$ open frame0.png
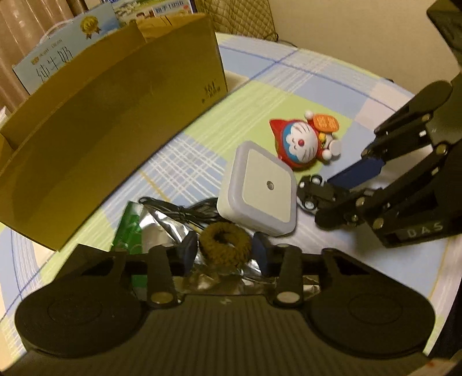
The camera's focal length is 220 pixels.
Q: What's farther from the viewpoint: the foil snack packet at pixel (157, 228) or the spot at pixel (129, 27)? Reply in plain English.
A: The farther one is the spot at pixel (129, 27).
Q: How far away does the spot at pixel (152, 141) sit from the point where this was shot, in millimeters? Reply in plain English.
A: I'd say 246 mm.
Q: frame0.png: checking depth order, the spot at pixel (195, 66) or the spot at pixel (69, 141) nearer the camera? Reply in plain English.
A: Going with the spot at pixel (69, 141).
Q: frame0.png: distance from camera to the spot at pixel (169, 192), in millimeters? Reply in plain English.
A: The depth is 226 mm.
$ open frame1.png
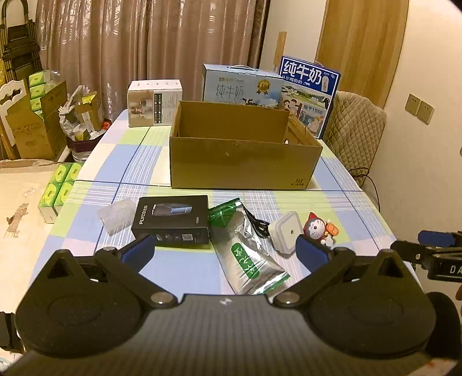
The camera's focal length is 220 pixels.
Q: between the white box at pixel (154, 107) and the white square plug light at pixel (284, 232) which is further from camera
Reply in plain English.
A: Looks like the white box.
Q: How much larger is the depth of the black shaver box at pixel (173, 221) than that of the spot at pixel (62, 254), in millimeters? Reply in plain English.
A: Close to 267 mm.
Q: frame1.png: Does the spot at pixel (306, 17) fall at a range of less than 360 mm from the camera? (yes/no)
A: No
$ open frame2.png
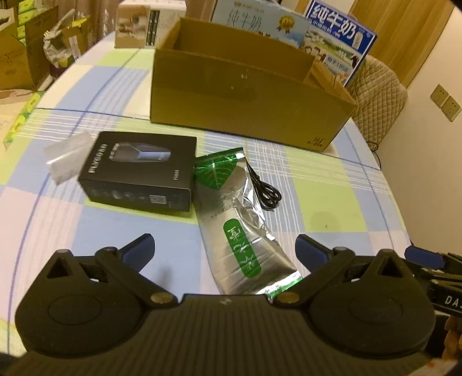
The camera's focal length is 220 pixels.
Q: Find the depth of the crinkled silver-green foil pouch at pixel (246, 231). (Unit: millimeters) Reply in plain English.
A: 214 mm or so.
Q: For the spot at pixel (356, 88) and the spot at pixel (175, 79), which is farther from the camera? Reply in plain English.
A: Looks like the spot at pixel (356, 88).
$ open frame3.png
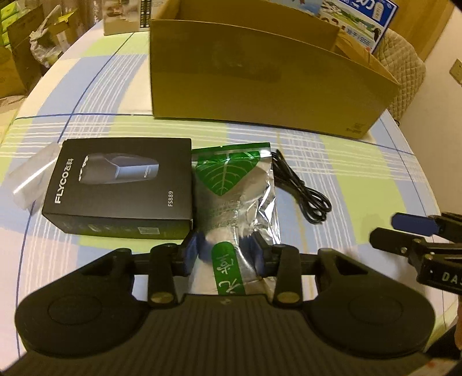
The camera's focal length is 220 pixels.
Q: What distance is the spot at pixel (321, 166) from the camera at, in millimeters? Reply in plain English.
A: Estimated at 269 mm.
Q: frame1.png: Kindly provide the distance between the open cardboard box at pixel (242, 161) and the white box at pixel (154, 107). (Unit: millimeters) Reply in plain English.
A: The distance is about 393 mm.
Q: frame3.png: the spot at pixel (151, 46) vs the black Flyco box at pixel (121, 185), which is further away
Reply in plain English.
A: The spot at pixel (151, 46) lies farther out.
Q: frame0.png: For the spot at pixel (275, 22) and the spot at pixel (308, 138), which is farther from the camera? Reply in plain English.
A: The spot at pixel (275, 22) is further away.
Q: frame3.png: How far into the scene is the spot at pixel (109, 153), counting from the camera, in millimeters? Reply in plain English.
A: 148 mm or so.
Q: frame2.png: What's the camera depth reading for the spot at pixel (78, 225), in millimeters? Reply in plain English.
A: The depth is 204 mm.
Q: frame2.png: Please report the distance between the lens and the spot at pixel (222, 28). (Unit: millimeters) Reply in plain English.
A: It's 371 mm away.
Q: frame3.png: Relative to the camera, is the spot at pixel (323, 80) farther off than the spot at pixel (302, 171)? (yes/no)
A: No
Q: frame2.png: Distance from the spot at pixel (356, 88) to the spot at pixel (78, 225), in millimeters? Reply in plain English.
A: Close to 938 mm.
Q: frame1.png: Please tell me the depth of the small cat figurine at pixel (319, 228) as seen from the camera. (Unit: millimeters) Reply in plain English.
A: Approximately 384 mm.
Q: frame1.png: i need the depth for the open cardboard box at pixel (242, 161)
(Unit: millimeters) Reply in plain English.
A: 450 mm, roughly.
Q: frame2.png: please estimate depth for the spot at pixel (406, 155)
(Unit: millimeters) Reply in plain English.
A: Estimated at 752 mm.
